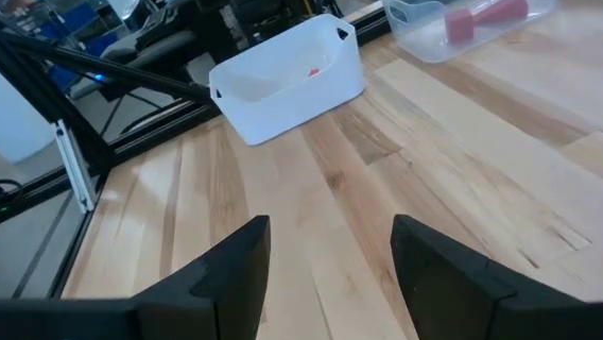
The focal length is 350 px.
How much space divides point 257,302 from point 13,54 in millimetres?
579

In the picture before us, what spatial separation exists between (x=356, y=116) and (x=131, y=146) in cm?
39.5

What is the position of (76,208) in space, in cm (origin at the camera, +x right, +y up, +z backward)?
(-35.0, -6.0, -52.7)

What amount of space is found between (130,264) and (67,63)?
0.324m

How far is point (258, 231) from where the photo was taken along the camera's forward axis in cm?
9.1

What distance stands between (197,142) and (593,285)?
49.0 centimetres

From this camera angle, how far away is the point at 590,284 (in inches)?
7.86

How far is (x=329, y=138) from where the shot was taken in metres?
0.412

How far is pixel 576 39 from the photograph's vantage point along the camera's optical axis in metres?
0.376

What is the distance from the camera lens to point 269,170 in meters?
0.410

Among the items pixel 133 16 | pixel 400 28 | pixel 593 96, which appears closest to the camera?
pixel 593 96

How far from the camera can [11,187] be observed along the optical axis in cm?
62.0

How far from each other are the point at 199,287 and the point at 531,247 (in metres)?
0.242

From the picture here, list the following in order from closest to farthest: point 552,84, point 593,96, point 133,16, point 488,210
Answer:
point 488,210 < point 593,96 < point 552,84 < point 133,16

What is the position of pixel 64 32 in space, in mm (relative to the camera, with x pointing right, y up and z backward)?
(-3350, 1940, -4786)

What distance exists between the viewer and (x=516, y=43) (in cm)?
41.6

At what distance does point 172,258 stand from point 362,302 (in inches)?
8.31

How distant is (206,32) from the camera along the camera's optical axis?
0.910m

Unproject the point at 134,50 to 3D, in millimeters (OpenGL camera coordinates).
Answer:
(-460, 328, -936)

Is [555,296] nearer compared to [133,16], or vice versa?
[555,296]

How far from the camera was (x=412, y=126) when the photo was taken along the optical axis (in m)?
0.371

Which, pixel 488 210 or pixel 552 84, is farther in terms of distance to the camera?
pixel 552 84

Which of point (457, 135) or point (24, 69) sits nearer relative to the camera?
point (457, 135)
